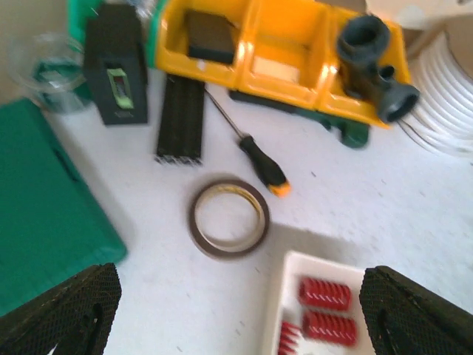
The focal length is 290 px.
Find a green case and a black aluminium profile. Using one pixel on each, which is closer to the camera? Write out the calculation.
Green case: pixel (56, 232), depth ≈ 27.6 cm
Black aluminium profile: pixel (179, 138), depth ≈ 37.8 cm
Compare the depths: 27.6 < 37.8
Answer: green case
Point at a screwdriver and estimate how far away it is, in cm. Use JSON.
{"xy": [268, 170], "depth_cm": 37.2}
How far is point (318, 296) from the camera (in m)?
0.308
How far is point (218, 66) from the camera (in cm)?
40.4
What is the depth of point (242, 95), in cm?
43.0
